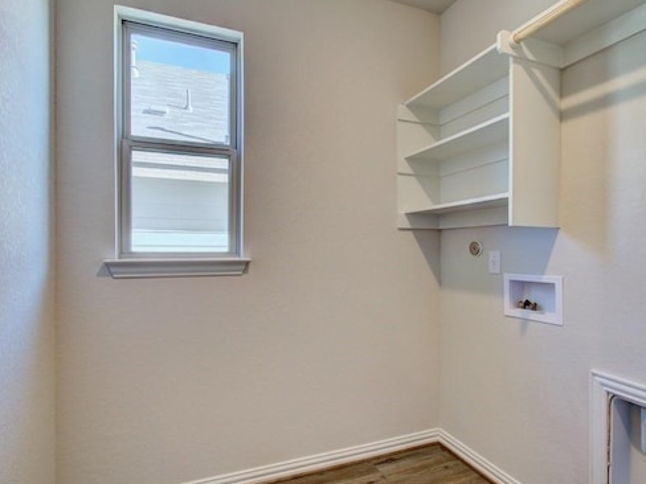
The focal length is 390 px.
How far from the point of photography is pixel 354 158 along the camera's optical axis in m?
2.23

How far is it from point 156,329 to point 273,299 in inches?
22.5

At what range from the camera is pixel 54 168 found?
172 centimetres

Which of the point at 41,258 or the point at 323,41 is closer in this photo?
the point at 41,258

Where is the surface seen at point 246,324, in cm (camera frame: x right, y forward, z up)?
(-39, 199, -43)

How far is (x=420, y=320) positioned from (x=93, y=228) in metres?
1.82

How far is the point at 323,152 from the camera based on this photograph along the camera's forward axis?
7.09 feet

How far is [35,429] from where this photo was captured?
1476 millimetres

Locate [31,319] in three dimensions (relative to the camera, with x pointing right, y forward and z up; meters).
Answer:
(-1.07, 1.45, -0.29)

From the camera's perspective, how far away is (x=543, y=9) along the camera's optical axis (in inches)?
69.5

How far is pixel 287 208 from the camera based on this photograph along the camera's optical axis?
2079 millimetres

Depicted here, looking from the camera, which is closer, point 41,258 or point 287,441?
point 41,258

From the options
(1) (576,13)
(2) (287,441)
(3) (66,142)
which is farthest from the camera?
(2) (287,441)

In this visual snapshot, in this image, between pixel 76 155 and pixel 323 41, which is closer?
pixel 76 155

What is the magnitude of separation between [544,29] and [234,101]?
1.46 m

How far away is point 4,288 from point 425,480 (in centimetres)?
203

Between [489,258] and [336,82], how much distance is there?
1285 mm

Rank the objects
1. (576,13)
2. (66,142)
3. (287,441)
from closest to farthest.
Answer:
(576,13), (66,142), (287,441)

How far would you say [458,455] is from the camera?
219cm

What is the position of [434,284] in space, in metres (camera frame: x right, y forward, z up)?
(0.71, 2.40, -0.27)

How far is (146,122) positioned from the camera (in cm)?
194

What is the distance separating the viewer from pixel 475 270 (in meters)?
2.13

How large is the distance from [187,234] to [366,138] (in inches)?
44.4
